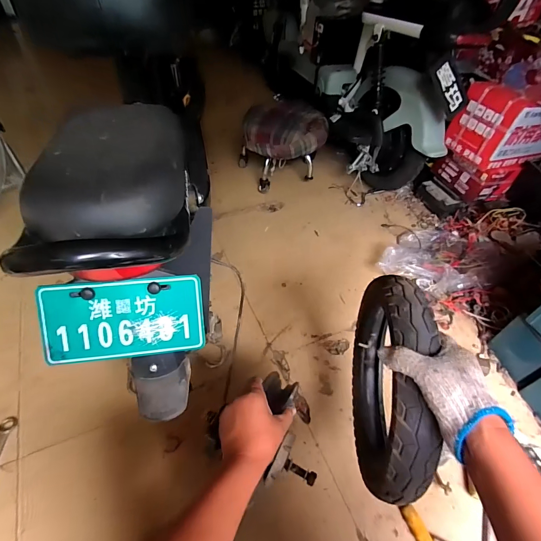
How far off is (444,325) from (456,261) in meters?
0.244

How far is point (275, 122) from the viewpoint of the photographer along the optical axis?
129.1 centimetres

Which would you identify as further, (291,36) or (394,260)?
(291,36)

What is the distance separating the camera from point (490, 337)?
0.962m

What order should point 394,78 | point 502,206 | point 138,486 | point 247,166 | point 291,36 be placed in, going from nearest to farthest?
point 138,486 < point 394,78 < point 502,206 < point 247,166 < point 291,36

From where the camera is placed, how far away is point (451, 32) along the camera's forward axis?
86.6cm

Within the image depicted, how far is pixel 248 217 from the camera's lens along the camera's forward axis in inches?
49.46

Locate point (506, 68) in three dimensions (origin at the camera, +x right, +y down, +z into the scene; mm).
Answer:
(714, -609, 1022)

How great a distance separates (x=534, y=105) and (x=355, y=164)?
535 mm

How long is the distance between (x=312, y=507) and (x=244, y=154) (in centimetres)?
126.4

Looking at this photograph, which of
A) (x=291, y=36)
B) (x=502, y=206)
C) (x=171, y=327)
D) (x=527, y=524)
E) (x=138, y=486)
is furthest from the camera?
(x=291, y=36)

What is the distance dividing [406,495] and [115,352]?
0.415 m

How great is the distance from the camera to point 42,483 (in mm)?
705

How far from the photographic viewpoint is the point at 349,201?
1.350m

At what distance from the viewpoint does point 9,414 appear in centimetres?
77.0

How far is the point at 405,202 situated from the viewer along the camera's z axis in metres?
1.365

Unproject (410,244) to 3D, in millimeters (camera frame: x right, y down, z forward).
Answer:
(496, -93, 1197)

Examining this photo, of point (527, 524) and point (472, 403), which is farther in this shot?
point (472, 403)

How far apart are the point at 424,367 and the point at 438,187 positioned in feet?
3.585

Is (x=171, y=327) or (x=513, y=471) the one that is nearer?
(x=513, y=471)

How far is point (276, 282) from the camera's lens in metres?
1.068

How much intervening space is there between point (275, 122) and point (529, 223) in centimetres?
96.4

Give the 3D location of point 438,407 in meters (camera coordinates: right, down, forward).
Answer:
(0.184, 0.151, 0.371)
